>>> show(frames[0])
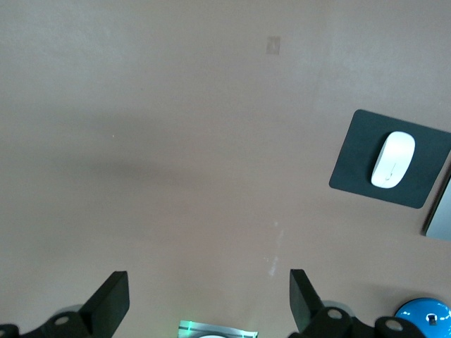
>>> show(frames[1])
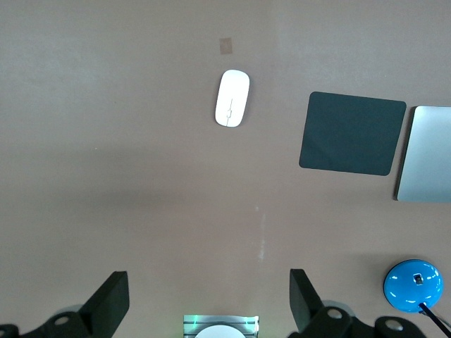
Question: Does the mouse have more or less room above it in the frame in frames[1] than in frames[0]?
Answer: less

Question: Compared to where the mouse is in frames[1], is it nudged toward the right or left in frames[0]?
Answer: right

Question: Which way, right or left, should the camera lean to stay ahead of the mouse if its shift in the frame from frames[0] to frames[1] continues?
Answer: left

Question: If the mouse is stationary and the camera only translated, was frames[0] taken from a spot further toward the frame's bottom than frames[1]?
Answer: no

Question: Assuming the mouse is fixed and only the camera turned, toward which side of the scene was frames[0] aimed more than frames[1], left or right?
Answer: left

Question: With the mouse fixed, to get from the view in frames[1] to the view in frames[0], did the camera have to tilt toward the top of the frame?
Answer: yes

